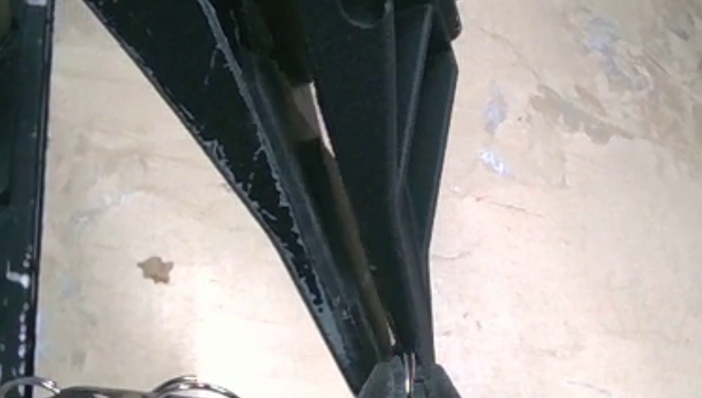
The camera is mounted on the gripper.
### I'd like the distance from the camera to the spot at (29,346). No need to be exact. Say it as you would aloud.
Fifteen inches.

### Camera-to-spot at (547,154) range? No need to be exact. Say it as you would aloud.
Twenty inches.

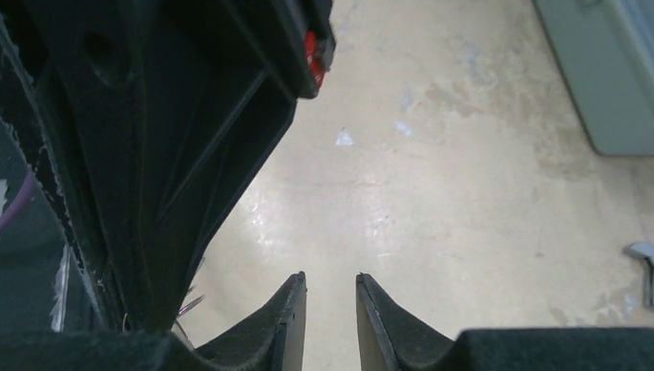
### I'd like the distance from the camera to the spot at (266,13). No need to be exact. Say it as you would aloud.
Four inches.

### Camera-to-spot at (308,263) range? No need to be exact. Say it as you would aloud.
Fifteen inches.

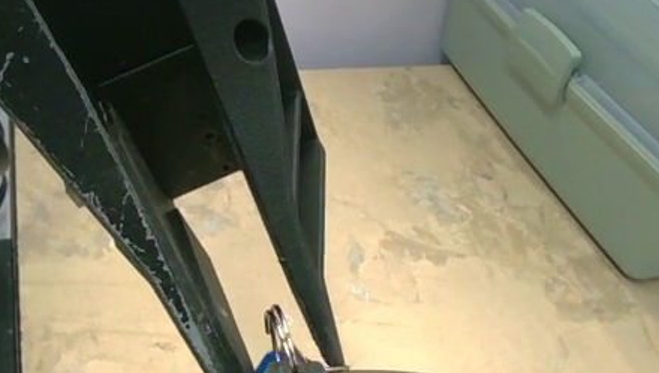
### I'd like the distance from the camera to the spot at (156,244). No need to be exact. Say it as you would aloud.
Six inches.

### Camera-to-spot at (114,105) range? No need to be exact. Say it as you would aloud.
Six inches.

